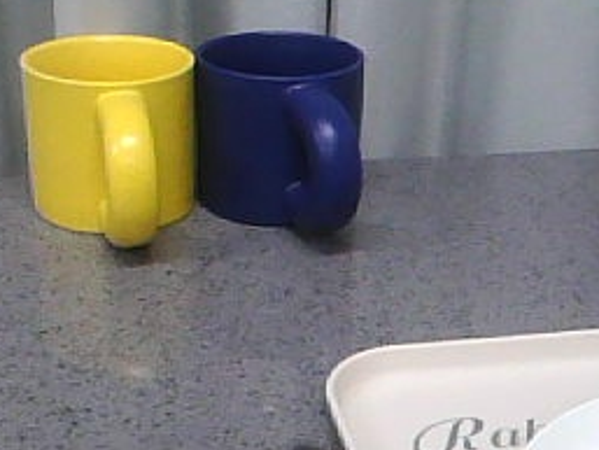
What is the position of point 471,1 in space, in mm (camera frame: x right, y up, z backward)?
(99, 129, -671)

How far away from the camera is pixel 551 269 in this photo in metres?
0.558

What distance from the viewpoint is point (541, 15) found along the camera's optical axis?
26.57 inches

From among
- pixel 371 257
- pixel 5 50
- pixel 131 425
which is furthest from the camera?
pixel 5 50

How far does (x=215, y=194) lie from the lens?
606 millimetres

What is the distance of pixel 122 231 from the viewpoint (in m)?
0.542

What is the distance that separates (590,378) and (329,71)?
244mm

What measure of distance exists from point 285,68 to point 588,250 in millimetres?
193

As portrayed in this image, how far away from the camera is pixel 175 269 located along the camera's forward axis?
21.67 inches

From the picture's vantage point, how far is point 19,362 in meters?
0.467

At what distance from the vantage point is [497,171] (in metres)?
0.677

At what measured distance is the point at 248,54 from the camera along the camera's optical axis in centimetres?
63.9

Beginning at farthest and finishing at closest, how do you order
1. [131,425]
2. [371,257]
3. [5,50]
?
1. [5,50]
2. [371,257]
3. [131,425]

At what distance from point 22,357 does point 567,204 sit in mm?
314

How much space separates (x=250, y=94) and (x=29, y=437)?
0.218 metres

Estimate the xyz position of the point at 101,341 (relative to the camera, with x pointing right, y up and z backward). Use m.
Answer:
(-0.085, -0.050, -0.485)

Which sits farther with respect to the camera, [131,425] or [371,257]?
[371,257]

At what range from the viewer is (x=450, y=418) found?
434 millimetres

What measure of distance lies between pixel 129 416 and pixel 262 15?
28.9 cm

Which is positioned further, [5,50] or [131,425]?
[5,50]

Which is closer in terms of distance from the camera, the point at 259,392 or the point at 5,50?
the point at 259,392

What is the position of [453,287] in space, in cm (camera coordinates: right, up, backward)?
(7.3, -3.0, -53.8)

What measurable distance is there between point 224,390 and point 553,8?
1.119 ft
